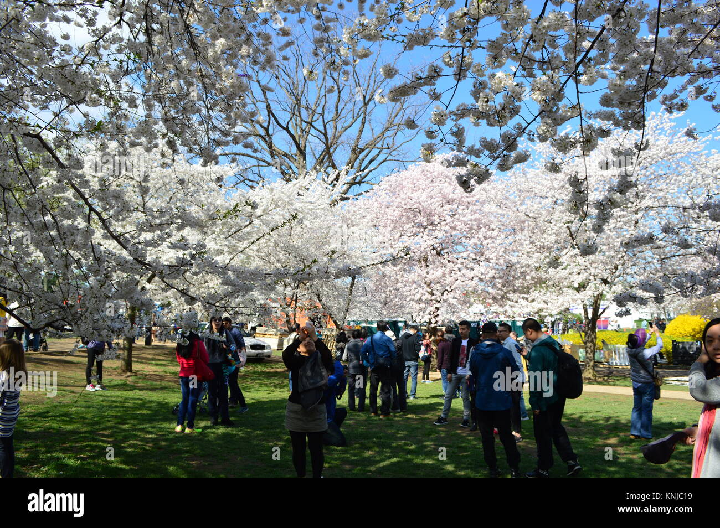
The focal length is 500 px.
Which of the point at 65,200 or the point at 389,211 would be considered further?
the point at 389,211

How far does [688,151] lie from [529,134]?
54.6 ft

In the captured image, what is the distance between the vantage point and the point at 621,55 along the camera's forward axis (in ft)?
15.3

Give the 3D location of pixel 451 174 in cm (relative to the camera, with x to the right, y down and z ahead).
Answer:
(436, -428, 2389)

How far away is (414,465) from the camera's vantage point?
6441 millimetres

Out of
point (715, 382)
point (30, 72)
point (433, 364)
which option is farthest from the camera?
point (433, 364)

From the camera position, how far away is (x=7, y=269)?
5.89 m

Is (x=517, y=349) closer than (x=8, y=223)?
No

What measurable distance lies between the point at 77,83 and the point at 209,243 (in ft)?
26.5

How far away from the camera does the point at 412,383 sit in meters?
13.0

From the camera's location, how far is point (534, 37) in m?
4.49

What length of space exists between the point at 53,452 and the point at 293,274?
4149mm

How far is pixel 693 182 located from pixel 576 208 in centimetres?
1545

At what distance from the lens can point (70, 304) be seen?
5.35 m

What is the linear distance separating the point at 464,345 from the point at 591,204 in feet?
14.9

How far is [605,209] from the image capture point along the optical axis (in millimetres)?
5203

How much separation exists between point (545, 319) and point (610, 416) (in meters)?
10.3

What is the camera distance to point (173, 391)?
1262 centimetres

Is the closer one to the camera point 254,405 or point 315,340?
point 315,340

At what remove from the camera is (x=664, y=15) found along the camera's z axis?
202 inches

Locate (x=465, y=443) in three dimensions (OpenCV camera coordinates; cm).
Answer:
(162, 276, 770)

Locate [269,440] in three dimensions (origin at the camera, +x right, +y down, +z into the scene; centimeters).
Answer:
(-140, 273, 774)

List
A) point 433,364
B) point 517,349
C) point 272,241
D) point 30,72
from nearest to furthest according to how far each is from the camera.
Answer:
point 30,72 → point 517,349 → point 272,241 → point 433,364
